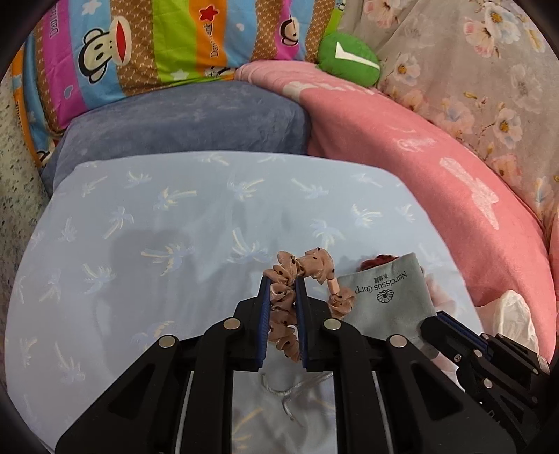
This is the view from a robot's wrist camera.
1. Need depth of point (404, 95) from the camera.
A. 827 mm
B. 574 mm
A. 827 mm
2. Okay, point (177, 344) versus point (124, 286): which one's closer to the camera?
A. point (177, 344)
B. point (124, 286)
A. point (177, 344)
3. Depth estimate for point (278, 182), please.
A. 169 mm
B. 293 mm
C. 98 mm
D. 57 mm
B. 293 mm
